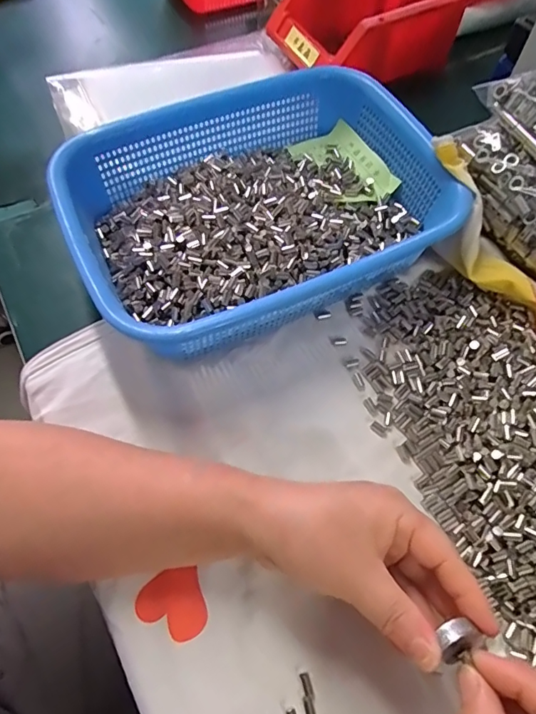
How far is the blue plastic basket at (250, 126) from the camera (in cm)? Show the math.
Opposite edges: (79, 275), (427, 131)
Real size ~ 30.4 cm
Size in the image = sqrt((427 - 79)**2 + (275 - 131)**2) = 377 px
Focal length ~ 470 px
Distance from the camera = focal length * real size / size in the image = 470 * 30.4 / 377 = 37.9 cm
